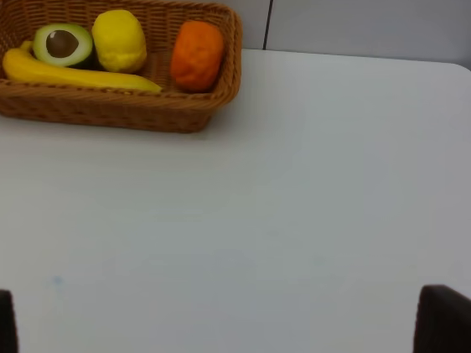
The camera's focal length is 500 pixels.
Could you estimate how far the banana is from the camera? 54.3cm
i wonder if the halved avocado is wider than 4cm yep
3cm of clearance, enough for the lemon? nope
